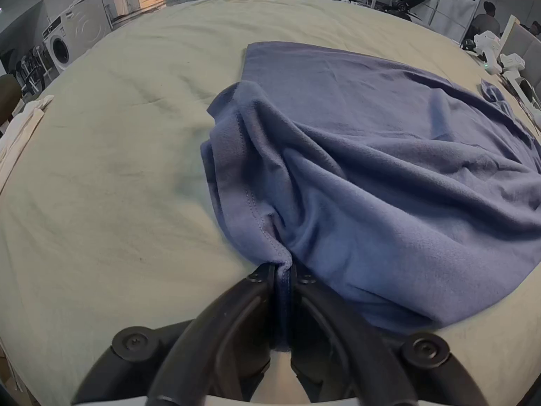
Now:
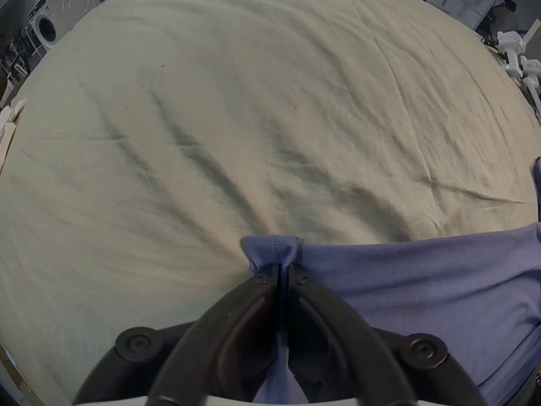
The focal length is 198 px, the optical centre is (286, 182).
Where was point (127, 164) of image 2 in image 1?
[161, 114]
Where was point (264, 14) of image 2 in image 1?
[261, 33]
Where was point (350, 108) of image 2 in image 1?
[321, 81]
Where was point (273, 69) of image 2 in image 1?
[267, 63]
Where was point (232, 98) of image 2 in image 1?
[239, 78]
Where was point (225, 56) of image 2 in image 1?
[234, 57]
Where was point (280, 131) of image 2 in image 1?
[271, 92]
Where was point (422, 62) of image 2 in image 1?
[386, 57]
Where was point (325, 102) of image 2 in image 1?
[303, 78]
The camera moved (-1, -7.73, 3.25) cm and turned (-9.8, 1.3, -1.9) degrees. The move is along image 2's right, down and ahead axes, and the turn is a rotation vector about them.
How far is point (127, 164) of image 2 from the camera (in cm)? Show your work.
Same point in image 1: (161, 114)
Lens distortion: too large to triangulate
Depth by eye ≈ 10.1 cm
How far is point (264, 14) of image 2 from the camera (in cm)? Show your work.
Same point in image 1: (261, 33)
Lens distortion: too large to triangulate
Depth by eye ≈ 17.0 cm
